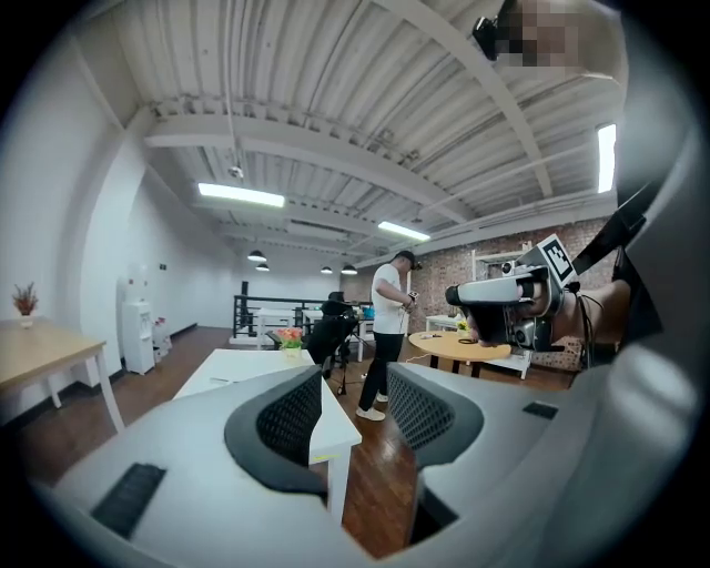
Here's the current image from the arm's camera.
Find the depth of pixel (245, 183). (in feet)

8.1 feet

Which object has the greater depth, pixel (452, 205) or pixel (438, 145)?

Pixel (452, 205)

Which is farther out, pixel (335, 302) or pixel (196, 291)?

Pixel (196, 291)

